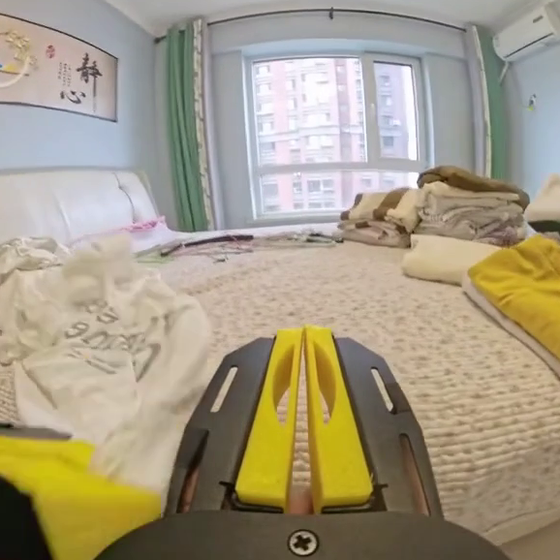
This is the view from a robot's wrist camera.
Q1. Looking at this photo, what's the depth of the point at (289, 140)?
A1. I'd say 288.8cm.

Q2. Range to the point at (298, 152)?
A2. Approximately 291.9cm.

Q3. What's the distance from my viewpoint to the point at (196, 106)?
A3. 246.3cm from the camera.

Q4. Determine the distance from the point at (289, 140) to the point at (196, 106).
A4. Straight line: 105.5cm.

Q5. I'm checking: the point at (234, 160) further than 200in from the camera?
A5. no

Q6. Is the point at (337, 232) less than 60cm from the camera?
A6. no

